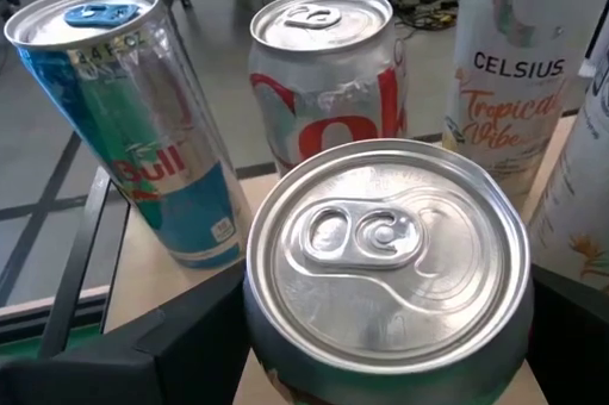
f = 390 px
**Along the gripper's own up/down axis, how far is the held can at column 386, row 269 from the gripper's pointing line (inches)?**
0.7 up

